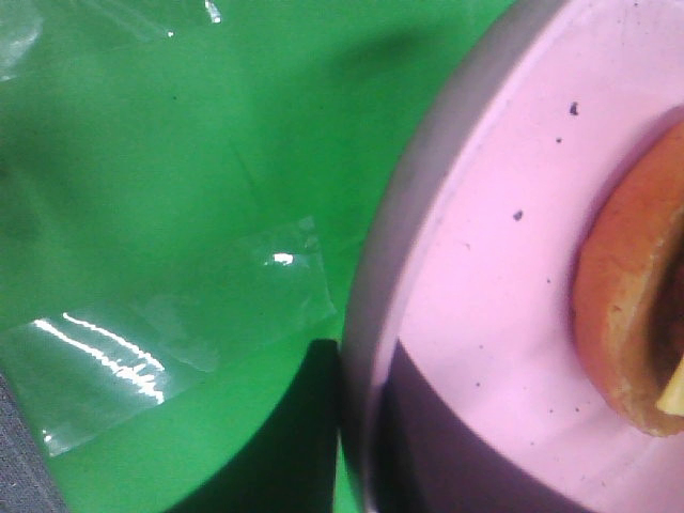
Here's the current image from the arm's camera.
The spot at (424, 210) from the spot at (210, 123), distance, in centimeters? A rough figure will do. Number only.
14
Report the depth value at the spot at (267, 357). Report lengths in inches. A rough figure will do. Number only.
10
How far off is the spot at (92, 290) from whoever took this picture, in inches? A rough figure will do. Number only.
8
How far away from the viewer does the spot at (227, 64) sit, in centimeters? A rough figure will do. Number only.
19
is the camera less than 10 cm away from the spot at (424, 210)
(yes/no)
Yes
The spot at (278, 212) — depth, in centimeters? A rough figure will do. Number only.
23
